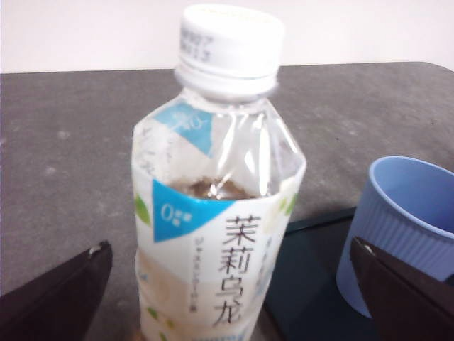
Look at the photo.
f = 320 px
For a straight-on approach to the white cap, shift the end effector 1 millimetre to the left and 72 millimetres up.
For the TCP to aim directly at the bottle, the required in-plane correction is 5 millimetres to the left and 39 millimetres up.
